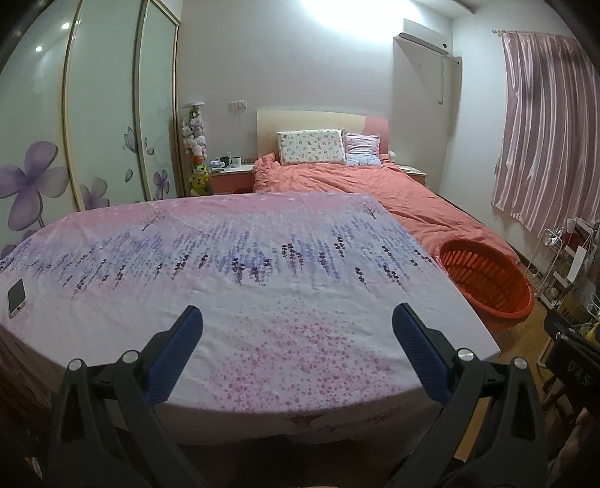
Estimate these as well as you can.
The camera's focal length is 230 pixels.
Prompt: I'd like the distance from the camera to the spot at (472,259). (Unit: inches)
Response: 19.0 inches.

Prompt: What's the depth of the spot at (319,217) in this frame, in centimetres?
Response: 52.7 centimetres.

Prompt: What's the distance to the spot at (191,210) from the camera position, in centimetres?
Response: 55.5 centimetres.

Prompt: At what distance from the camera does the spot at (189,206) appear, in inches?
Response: 22.7 inches.

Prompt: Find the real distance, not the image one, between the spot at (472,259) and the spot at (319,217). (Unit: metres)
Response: 0.429 metres.

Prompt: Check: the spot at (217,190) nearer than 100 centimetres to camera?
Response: Nope.

